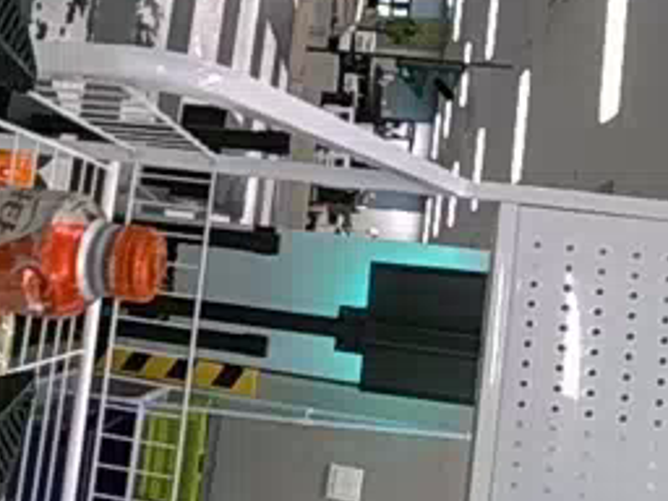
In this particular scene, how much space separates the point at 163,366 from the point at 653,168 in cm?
290.2

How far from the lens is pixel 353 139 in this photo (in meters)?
0.349

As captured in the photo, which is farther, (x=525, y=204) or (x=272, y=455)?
(x=272, y=455)

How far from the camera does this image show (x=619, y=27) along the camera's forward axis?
159.02 inches

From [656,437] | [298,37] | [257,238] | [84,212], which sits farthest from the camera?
[298,37]

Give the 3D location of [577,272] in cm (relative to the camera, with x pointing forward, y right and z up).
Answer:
(48.1, 19.3, -1.7)

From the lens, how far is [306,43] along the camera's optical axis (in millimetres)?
6663

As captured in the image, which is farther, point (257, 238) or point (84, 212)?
point (257, 238)

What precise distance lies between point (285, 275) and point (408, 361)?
735 mm

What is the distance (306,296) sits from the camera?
2052 millimetres

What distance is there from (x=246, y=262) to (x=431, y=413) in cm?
86.0

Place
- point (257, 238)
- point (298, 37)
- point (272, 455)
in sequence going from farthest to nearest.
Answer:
point (298, 37) → point (272, 455) → point (257, 238)

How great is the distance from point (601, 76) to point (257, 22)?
106.85 inches

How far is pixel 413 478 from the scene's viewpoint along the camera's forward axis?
82.19 inches

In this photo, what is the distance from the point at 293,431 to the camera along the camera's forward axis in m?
2.136

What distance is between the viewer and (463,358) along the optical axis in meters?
1.433

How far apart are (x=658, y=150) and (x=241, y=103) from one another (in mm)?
3668

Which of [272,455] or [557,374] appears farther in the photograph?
[272,455]

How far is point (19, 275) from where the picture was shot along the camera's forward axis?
0.247 metres

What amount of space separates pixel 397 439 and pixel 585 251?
175.8 cm

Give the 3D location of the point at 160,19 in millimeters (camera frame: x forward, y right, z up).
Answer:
(2744, -881, 1177)

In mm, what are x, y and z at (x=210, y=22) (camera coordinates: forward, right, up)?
(3539, -804, 1483)

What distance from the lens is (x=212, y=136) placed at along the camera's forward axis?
1690 millimetres
